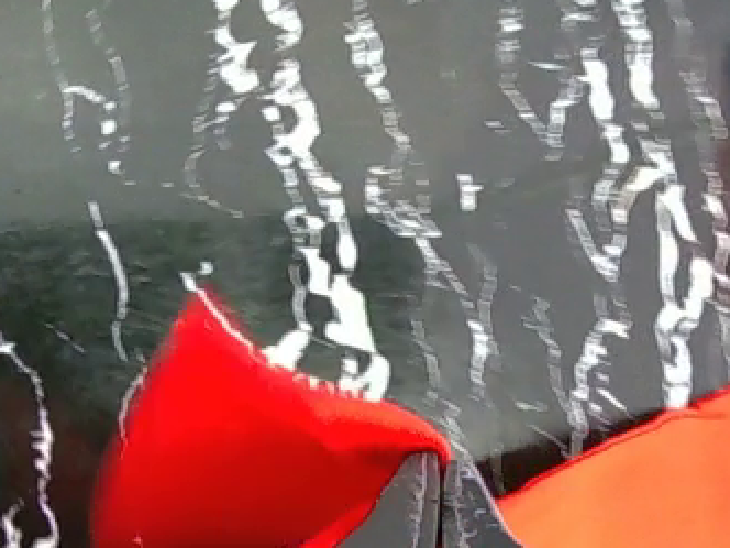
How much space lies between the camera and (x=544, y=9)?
42.3 cm

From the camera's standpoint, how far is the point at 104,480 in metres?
0.295

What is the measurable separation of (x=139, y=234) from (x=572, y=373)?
208 mm

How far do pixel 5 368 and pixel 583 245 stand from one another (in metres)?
0.262

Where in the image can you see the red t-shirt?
[220,463]

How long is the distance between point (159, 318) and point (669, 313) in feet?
0.875

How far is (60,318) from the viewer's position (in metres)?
0.296

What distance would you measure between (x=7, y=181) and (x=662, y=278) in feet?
1.019

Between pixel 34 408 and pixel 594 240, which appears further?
pixel 594 240

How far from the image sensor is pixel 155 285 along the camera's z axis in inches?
12.33

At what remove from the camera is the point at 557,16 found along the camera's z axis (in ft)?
1.400

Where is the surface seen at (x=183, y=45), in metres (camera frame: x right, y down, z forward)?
(-0.065, -0.082, 0.331)

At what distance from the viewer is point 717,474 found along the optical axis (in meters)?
0.442

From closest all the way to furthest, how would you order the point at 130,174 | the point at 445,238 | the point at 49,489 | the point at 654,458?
the point at 49,489, the point at 130,174, the point at 445,238, the point at 654,458

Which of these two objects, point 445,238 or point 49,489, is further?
point 445,238

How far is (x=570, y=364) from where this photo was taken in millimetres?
403

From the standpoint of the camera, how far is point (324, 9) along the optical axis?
1.188 feet

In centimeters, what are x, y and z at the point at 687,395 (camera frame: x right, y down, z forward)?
(17.2, 6.4, 44.1)
